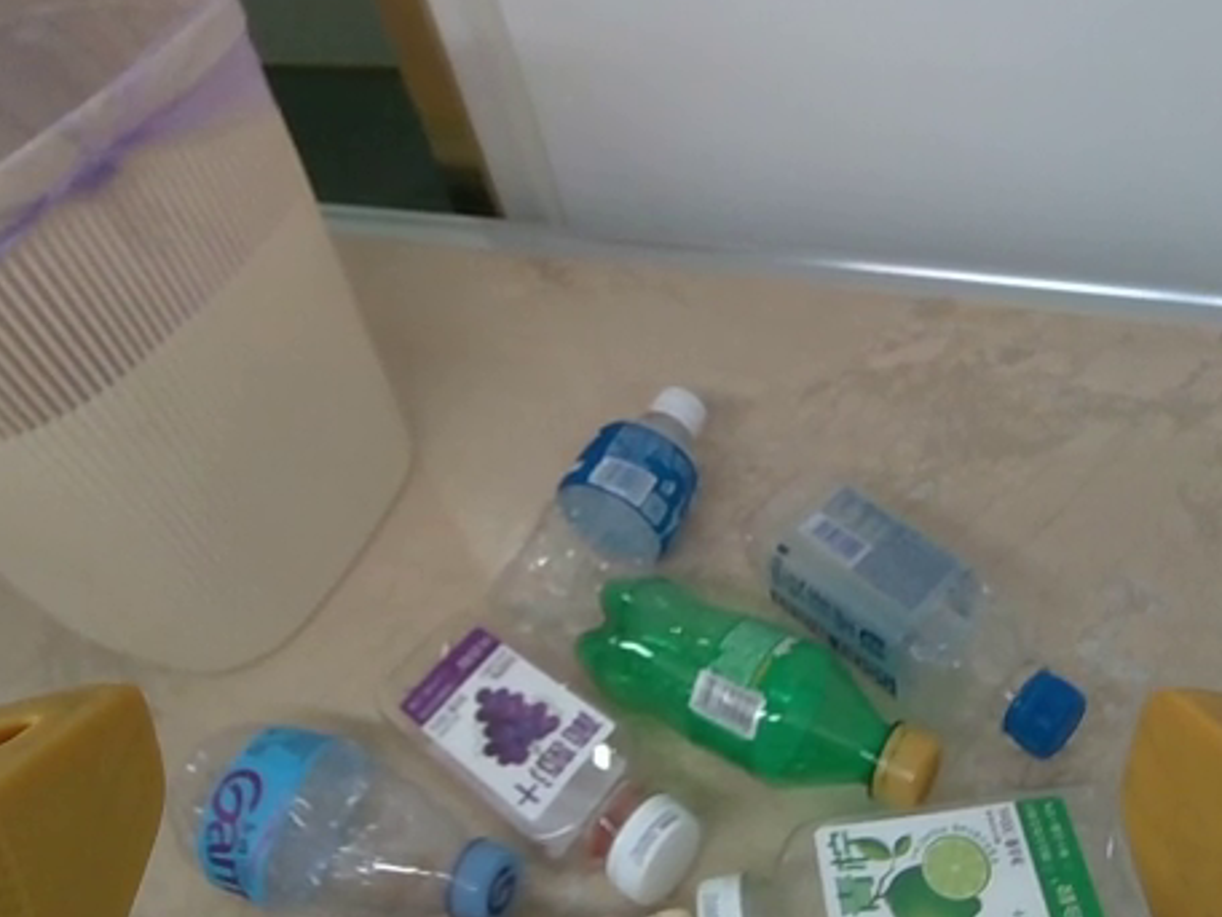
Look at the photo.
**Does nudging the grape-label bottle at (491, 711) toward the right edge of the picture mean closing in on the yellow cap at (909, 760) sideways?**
Yes

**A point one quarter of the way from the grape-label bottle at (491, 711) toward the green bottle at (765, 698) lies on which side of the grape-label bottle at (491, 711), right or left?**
Right

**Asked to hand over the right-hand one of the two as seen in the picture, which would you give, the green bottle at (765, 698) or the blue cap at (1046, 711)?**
The blue cap

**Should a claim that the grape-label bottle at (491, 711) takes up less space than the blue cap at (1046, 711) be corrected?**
Yes

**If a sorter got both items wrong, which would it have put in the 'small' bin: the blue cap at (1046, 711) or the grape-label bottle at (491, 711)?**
The grape-label bottle

